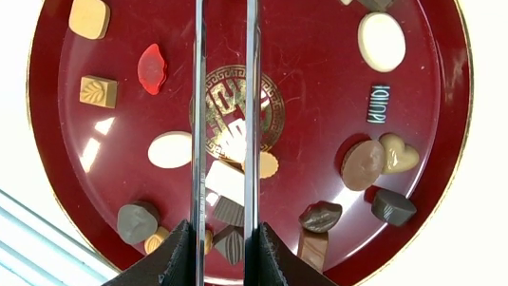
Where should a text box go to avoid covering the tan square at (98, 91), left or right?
right
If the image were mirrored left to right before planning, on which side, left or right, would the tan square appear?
right
